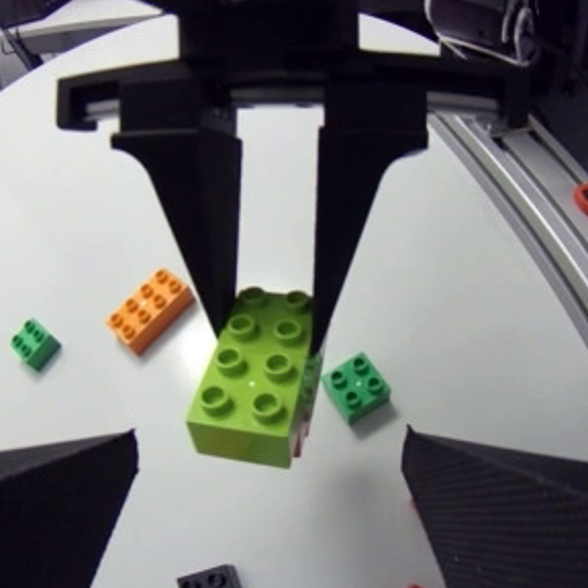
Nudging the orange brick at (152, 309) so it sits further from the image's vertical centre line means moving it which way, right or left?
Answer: left
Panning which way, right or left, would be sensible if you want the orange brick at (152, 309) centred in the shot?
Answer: left
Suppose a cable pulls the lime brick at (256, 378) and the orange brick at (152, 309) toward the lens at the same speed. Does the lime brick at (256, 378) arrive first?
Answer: yes
